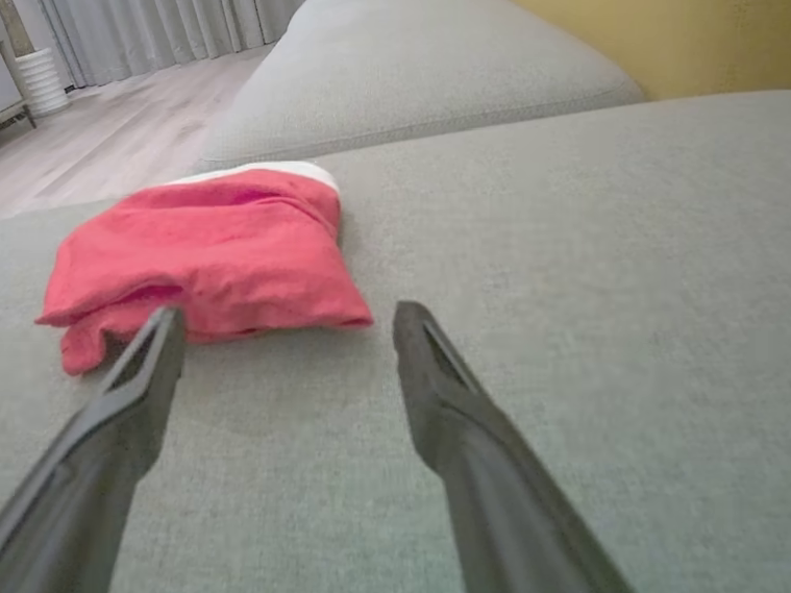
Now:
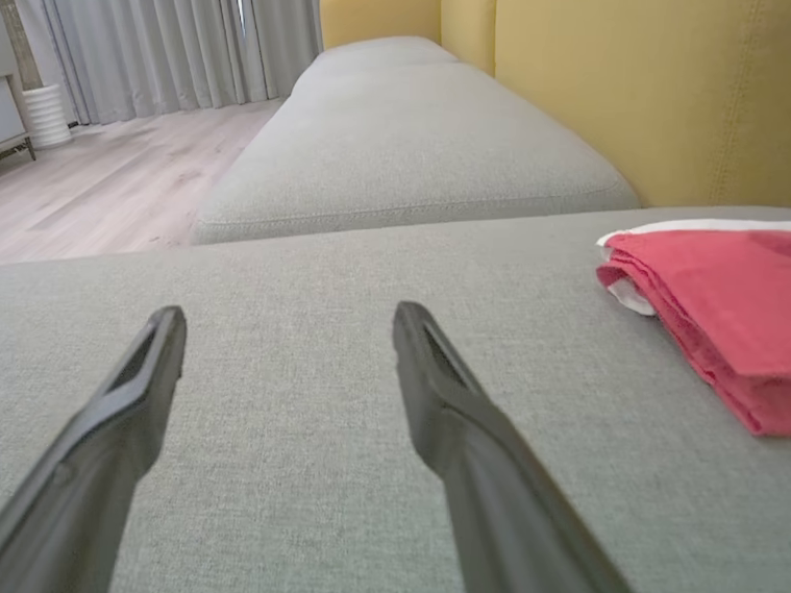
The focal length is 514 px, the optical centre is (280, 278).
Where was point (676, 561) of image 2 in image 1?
[676, 404]
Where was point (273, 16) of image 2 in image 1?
out of view
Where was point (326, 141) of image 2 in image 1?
[323, 69]
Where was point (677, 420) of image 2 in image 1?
[679, 282]
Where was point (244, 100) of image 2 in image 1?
[240, 48]
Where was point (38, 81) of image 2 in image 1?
[29, 46]
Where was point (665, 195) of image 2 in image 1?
[674, 92]
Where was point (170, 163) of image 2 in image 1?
[170, 117]
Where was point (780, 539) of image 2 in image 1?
[781, 378]
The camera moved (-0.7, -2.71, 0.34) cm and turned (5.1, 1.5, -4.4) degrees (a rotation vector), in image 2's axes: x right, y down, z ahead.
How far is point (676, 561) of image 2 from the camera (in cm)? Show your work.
In image 1: (676, 404)
Lens distortion: too large to triangulate
Depth ~ 16.8 cm
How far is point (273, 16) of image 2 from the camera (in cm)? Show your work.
In image 1: out of view, so can't triangulate
Depth ~ 344.8 cm
